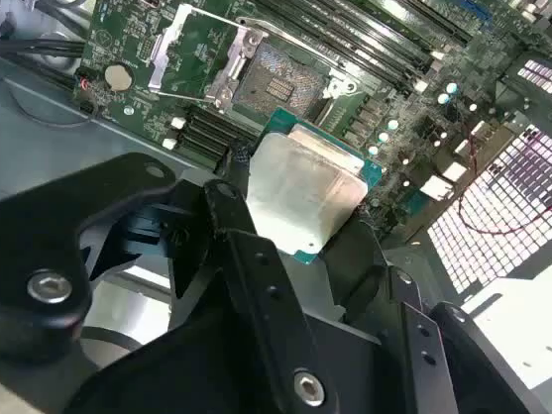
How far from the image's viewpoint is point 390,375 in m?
0.08

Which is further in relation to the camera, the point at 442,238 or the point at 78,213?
the point at 442,238

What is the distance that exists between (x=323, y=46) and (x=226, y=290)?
0.818ft

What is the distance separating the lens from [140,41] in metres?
0.29

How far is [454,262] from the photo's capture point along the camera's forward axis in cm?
29.3

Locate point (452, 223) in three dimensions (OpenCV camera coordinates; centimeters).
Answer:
(13.9, 1.3, 31.3)

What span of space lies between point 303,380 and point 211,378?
15mm

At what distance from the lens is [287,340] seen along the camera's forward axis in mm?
68

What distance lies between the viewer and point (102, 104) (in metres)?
0.32

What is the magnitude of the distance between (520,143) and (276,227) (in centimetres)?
22.8

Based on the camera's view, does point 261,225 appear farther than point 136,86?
No

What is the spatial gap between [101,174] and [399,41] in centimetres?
25.9

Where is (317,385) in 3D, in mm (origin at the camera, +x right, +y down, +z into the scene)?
(7, 29, 63)

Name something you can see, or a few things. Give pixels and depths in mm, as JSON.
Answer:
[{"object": "cpu cover", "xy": [180, 49], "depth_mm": 291}]

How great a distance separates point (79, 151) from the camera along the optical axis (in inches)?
10.96

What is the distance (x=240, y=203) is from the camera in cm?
11.0

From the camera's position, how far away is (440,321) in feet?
0.36
